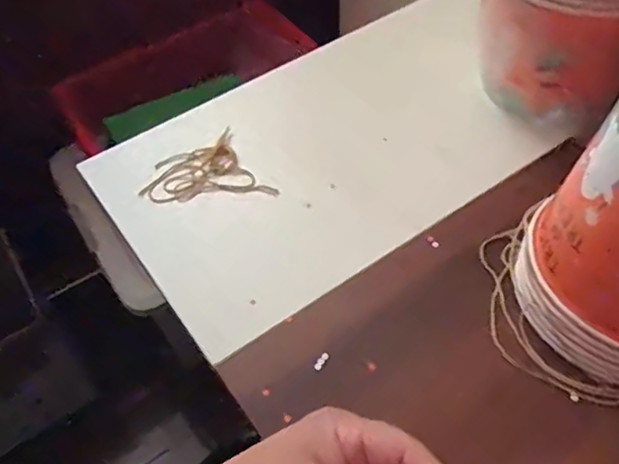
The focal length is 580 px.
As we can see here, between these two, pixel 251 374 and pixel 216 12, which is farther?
pixel 216 12

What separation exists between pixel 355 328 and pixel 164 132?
11.71 inches

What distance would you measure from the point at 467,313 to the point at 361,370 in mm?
101

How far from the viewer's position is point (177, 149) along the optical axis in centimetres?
60.1

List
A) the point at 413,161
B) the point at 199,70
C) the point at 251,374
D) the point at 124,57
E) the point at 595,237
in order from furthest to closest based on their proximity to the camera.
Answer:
the point at 199,70 > the point at 124,57 > the point at 413,161 > the point at 251,374 > the point at 595,237

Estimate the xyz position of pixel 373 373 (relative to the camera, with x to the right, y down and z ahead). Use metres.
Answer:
(0.050, 0.111, 0.464)

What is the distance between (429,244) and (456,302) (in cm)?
6.3

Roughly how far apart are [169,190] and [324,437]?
37.2cm

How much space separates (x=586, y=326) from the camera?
44.2 centimetres

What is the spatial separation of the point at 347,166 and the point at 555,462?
0.310 metres

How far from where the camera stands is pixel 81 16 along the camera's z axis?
2.919ft

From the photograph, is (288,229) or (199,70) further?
(199,70)

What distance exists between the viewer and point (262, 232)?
0.542m

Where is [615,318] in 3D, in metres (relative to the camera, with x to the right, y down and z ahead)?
(0.209, 0.059, 0.415)

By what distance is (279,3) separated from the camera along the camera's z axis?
1250mm

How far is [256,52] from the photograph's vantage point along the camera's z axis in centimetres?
127.9

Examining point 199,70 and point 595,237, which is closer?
point 595,237

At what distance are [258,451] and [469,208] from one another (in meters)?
0.366

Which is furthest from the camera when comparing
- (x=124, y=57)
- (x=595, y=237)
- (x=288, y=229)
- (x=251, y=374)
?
(x=124, y=57)

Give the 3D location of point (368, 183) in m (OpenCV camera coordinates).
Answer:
(0.057, -0.048, 0.576)

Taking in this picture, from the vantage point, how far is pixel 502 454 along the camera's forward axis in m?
0.437

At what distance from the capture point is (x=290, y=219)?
0.550 meters

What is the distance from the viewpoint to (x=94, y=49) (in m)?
0.998
